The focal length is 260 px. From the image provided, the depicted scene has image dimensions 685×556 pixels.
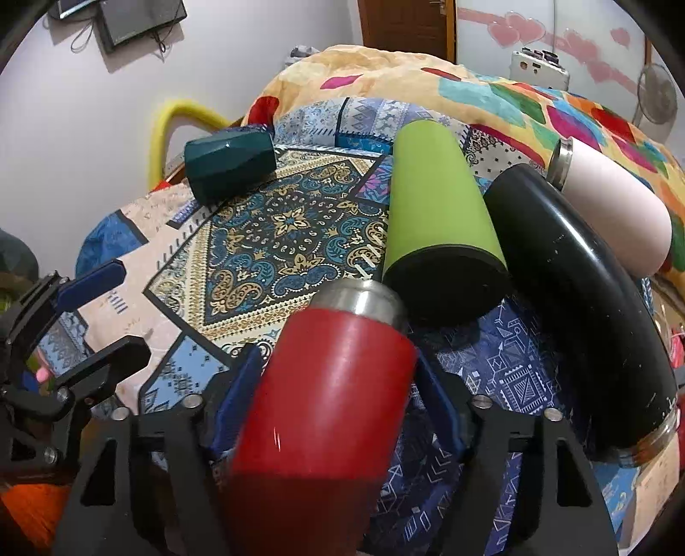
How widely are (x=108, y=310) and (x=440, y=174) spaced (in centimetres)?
30.6

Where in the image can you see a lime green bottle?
(437, 201)

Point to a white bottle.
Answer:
(612, 201)

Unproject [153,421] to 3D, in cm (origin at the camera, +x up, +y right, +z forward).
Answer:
(-4.4, -5.8, 6.2)

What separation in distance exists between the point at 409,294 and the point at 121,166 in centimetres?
124.3

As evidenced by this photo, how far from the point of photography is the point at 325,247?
0.635 ft

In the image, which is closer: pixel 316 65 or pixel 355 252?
pixel 355 252

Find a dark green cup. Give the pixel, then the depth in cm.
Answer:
[229,165], 21.8 cm

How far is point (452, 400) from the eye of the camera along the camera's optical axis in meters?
0.075

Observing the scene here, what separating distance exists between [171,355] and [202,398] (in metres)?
0.112

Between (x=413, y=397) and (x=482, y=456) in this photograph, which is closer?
(x=482, y=456)

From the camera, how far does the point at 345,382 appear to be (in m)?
0.083

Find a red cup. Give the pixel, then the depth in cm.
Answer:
(326, 385), 8.2 cm

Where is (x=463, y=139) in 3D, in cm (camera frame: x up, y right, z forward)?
(24.0, 21.4, 35.5)

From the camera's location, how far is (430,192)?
0.125m

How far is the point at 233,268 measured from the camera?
0.640 ft

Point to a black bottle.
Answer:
(578, 291)

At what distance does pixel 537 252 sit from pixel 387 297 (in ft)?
0.314

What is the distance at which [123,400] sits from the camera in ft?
0.465

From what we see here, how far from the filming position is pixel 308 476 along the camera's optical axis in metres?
0.065

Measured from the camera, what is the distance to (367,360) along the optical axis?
0.088m

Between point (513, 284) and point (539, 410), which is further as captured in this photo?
point (513, 284)
